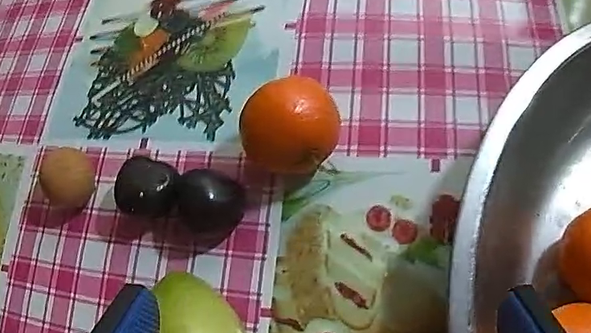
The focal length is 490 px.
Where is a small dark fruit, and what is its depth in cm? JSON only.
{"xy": [146, 184], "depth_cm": 17.8}
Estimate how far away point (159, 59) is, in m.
0.22
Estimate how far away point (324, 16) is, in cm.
22.0
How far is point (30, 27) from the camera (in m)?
0.25
